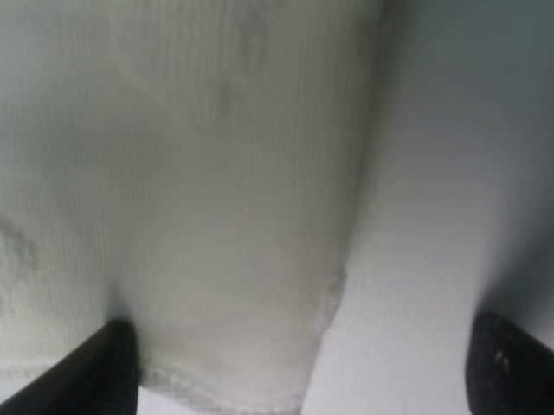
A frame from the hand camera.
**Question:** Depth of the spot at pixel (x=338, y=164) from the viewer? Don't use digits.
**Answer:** Four inches.

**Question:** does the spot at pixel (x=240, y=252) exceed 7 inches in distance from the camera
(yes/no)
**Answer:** No.

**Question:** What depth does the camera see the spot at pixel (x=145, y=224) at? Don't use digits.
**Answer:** Four inches.

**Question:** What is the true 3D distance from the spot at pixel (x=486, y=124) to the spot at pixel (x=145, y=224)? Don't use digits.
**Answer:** Three inches.

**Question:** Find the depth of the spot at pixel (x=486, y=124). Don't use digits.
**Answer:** Four inches.

